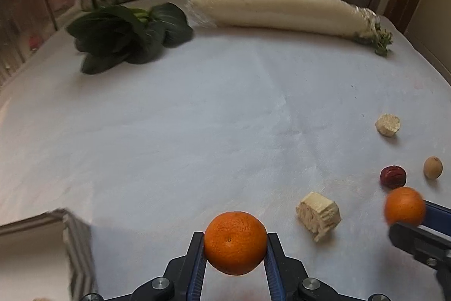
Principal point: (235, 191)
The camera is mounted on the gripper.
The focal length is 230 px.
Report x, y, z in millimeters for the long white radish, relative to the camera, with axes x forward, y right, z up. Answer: [257, 23, 245]
